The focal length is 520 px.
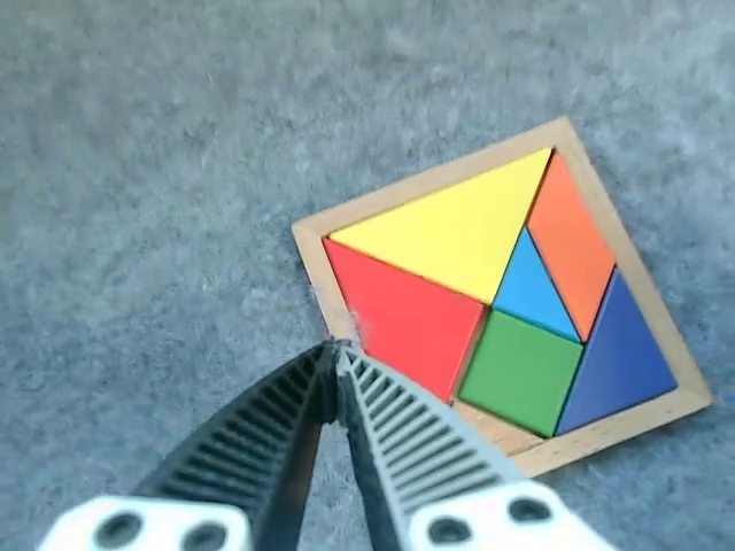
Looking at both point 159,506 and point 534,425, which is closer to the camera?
point 159,506

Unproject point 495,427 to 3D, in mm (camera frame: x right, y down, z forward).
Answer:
(46, 54, 187)

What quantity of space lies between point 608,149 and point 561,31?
58mm

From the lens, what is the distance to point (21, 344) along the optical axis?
8.40 inches

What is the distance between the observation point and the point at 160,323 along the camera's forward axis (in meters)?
0.212

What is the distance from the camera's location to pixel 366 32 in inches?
9.24

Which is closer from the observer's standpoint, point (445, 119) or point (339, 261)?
point (339, 261)

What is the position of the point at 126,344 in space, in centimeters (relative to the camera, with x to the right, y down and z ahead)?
(-9.7, 2.7, 21.1)

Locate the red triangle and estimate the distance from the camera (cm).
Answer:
(408,321), 19.6 cm

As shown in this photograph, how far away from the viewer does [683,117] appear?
0.216 m

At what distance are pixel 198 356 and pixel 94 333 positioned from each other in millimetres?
45

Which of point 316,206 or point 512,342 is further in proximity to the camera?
point 316,206

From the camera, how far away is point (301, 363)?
0.116m

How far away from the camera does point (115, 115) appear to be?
233 millimetres

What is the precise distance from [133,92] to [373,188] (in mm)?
119

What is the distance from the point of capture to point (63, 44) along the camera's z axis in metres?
0.243

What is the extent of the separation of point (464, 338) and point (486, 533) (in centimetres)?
12.6

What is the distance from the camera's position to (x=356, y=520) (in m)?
0.191
